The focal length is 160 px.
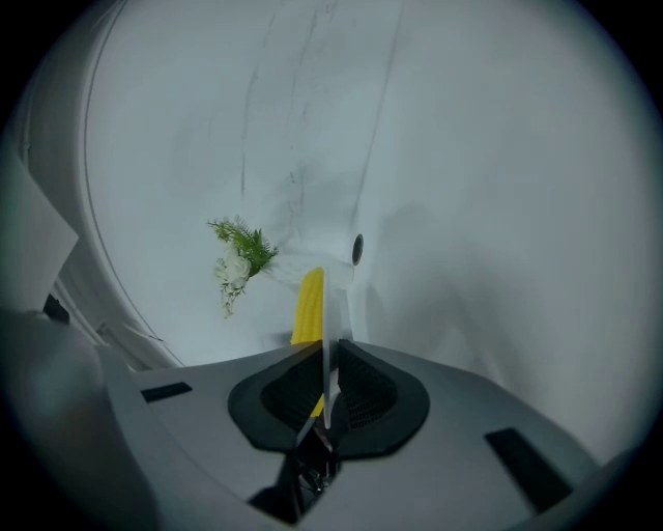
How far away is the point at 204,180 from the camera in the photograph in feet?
1.12

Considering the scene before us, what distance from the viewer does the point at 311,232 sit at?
0.43m

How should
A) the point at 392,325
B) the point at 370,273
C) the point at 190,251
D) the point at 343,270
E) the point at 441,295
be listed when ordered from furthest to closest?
the point at 190,251
the point at 343,270
the point at 370,273
the point at 392,325
the point at 441,295

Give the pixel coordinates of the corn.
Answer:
[308,307]

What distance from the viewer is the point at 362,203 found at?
34.6cm

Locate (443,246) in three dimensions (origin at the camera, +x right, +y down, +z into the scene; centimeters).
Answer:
(7.9, -1.4, 9.9)

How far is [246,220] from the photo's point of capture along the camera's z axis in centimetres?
41.0

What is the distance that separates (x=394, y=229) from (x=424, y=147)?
0.10 meters

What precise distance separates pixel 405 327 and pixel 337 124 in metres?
0.41

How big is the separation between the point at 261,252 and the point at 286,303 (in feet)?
1.12

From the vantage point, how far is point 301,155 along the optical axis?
1.056 ft

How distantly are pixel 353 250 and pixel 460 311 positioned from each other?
0.933 feet

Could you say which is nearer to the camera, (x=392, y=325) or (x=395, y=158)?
(x=392, y=325)

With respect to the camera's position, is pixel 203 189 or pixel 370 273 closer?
pixel 370 273

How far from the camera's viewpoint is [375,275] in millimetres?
223

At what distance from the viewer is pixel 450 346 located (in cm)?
7.8

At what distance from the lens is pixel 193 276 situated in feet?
1.71

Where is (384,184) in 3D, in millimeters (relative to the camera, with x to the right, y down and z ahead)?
(80, -127, 223)
